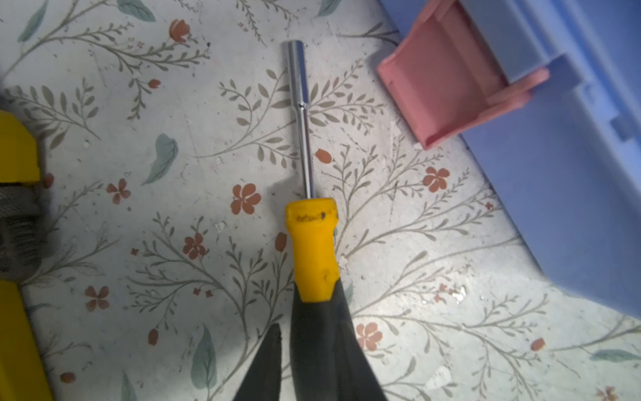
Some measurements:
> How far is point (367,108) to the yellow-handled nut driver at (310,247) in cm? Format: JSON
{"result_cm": 7.8}
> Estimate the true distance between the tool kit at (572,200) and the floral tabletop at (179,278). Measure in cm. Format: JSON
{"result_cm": 17.7}
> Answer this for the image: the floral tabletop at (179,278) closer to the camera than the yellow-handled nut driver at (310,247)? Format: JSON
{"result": false}
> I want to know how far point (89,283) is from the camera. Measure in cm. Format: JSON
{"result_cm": 13.2}
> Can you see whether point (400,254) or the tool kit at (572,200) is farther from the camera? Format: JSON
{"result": "point (400,254)"}
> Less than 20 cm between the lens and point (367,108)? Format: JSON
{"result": true}
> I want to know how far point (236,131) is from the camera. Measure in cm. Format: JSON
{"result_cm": 13.6}
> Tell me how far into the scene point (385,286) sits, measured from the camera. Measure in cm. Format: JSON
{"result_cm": 14.2}
